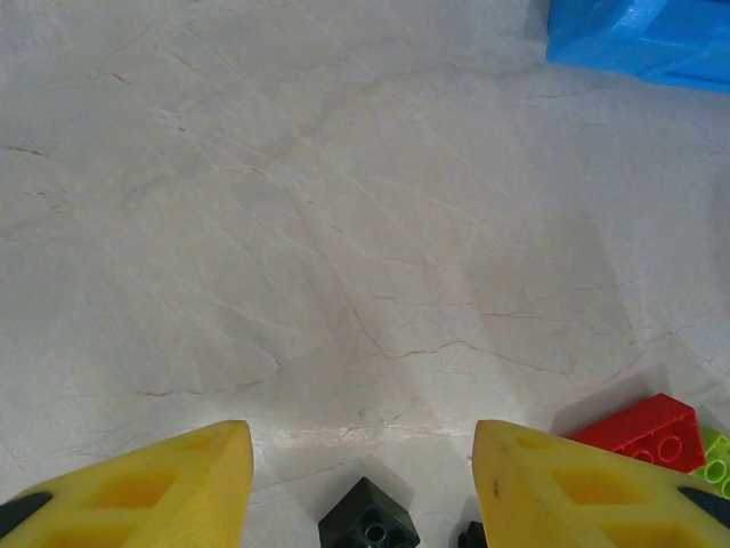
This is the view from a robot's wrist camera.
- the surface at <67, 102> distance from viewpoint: 16 cm
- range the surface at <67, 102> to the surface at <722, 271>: 30 cm
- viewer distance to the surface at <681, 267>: 22 cm
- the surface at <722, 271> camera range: 23 cm
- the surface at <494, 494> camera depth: 8 cm
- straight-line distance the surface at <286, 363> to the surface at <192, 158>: 9 cm
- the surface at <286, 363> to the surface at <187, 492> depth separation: 13 cm
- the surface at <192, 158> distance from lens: 17 cm
